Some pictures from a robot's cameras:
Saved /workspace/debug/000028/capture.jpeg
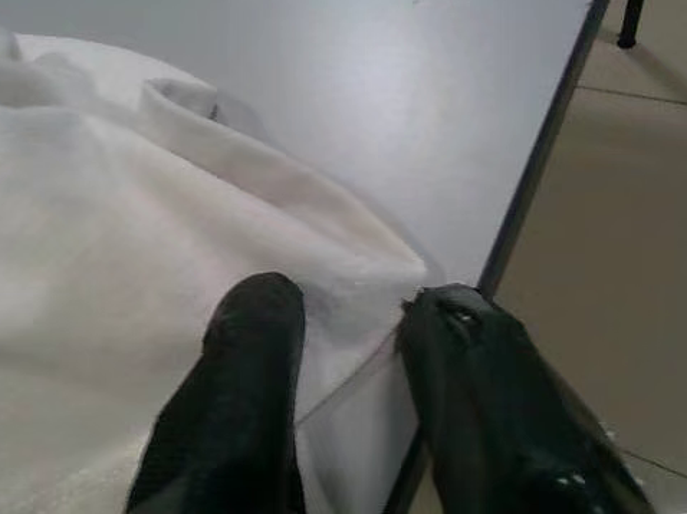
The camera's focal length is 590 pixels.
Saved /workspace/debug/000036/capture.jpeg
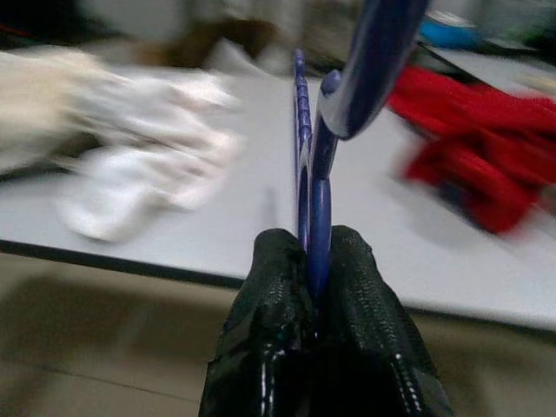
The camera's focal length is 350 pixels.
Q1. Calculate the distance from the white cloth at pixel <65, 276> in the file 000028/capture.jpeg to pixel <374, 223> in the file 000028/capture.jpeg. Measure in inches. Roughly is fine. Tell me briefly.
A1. Close to 2 in.

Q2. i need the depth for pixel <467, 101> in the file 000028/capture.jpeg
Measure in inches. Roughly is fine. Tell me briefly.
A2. The camera is 5 in from pixel <467, 101> in the file 000028/capture.jpeg.

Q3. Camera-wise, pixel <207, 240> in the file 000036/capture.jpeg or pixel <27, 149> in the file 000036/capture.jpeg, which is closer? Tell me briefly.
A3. Pixel <207, 240> in the file 000036/capture.jpeg is closest.

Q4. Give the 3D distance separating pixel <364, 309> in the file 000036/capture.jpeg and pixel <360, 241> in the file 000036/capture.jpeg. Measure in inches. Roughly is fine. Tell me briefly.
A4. Somewhere around 1 in.

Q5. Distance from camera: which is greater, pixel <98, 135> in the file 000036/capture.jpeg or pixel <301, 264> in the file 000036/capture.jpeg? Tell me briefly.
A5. Pixel <98, 135> in the file 000036/capture.jpeg, it's more distant.

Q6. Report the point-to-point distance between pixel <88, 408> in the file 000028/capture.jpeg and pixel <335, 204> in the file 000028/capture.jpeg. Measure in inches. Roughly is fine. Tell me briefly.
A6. Roughly 2 in in a straight line.

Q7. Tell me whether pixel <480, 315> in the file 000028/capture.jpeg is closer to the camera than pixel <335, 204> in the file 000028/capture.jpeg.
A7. yes

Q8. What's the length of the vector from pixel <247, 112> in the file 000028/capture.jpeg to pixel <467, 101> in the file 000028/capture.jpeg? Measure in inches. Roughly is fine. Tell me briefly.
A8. 2 in

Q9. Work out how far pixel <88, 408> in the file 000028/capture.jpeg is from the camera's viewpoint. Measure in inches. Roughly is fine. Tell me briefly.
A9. Depth: 4 in.

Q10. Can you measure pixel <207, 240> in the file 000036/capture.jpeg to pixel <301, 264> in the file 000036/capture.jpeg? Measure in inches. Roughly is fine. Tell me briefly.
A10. My estimate is 9 in.

